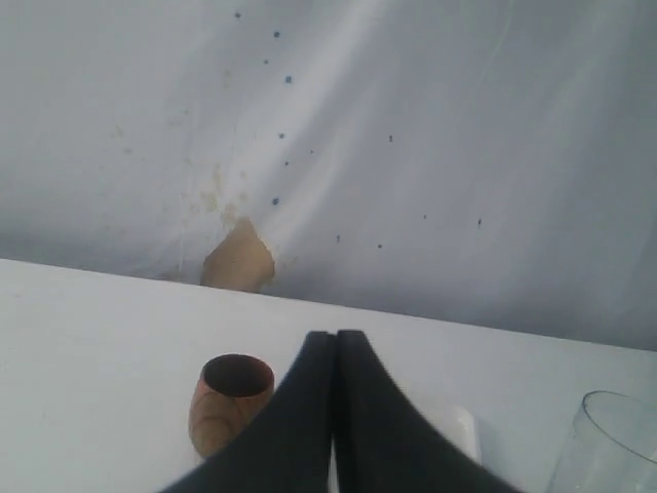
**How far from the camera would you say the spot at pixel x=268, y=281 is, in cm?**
83.9

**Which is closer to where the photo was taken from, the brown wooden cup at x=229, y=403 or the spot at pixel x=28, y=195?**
brown wooden cup at x=229, y=403

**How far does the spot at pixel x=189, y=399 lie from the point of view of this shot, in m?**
0.532

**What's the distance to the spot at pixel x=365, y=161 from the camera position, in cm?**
77.8

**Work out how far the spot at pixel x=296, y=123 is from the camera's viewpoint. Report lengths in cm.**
75.3

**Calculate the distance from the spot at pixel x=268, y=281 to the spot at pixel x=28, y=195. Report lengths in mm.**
383

